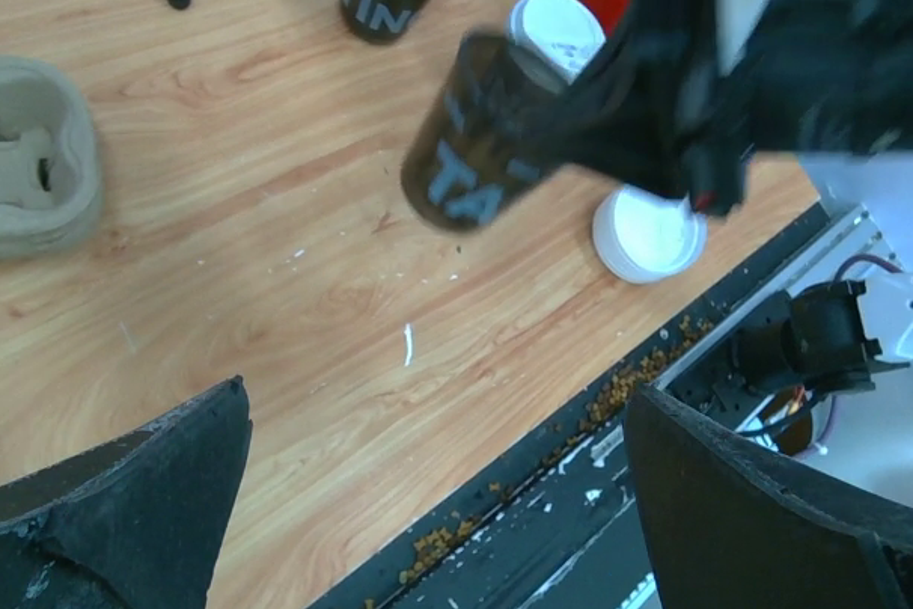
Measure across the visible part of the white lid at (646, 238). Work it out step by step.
Physical span: about 9.6 cm
Endpoints: (593, 225), (699, 251)
Span in the image = sqrt((699 - 593)^2 + (251 - 225)^2) = 109 px
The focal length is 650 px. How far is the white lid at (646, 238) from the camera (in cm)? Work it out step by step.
Distance from the camera = focal length * physical span / span in the image = 650 * 9.6 / 109 = 57.2 cm
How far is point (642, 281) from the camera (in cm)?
58.7
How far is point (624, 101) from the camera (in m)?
0.230
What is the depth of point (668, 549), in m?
0.121
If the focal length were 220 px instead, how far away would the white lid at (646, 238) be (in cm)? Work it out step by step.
Distance from the camera = focal length * physical span / span in the image = 220 * 9.6 / 109 = 19.4 cm
